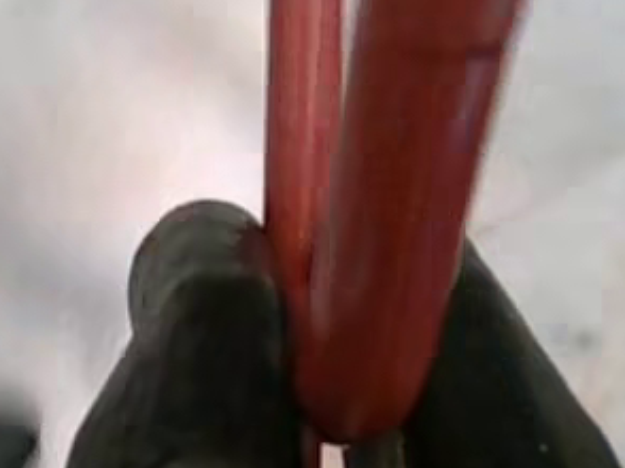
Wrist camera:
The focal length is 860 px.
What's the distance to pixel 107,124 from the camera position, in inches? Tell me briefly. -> Relative to the camera, pixel 107,124 sits at a depth of 24.7 in.
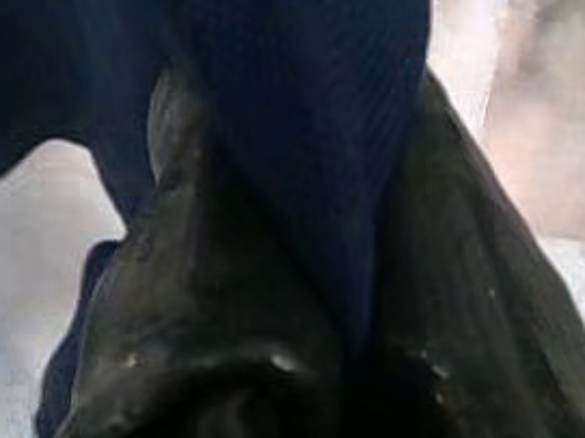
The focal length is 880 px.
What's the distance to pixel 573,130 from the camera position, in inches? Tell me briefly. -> Relative to the camera, pixel 573,130 sits at a depth of 33.4 in.
